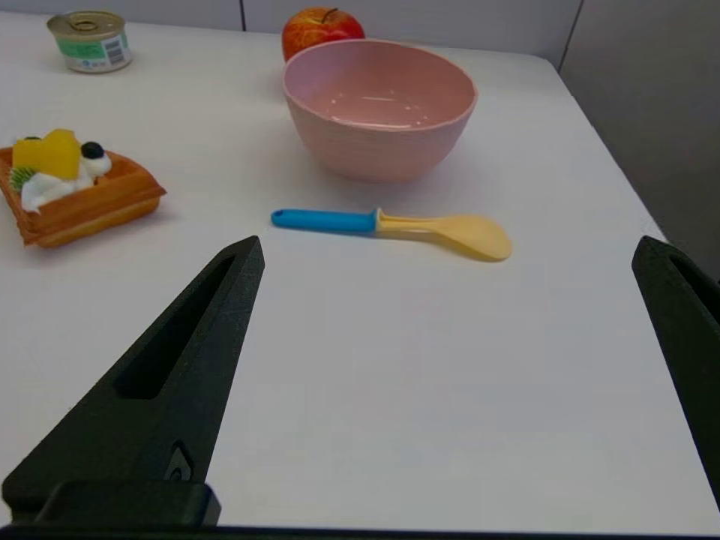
Camera distance of the spot at pixel (439, 453)? Use cm. A rough figure will do.
Answer:
26 cm
Camera distance of the spot at pixel (468, 368)? Use cm. A rough figure will do.
Answer:
30 cm
Camera distance of the spot at pixel (508, 270)? Use cm. A rough figure will do.
Answer:
36 cm
Camera distance of the spot at pixel (374, 335)? Use cm. A rough figure will do.
Answer:
32 cm
